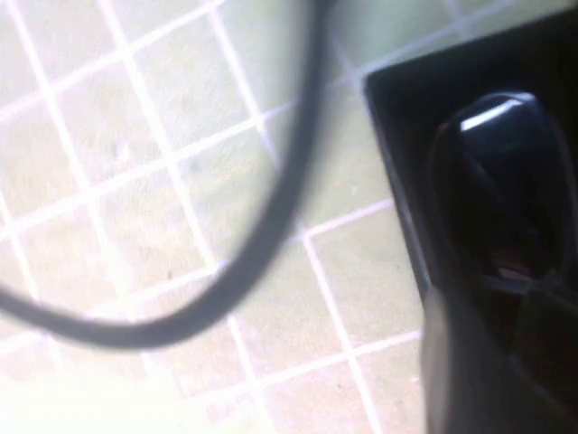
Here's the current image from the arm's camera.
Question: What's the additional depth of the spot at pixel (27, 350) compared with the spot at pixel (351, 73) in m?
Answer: by 0.031 m

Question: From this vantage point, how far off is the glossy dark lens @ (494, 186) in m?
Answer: Approximately 0.174 m.

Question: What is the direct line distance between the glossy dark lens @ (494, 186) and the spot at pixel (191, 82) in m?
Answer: They're about 0.117 m apart.

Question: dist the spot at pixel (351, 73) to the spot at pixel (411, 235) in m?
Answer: Approximately 0.062 m.

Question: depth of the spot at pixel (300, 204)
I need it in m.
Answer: It's about 0.204 m away.

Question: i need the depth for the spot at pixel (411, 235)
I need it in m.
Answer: Somewhere near 0.193 m.

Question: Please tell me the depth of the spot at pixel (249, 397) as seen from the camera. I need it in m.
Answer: I'd estimate 0.211 m.

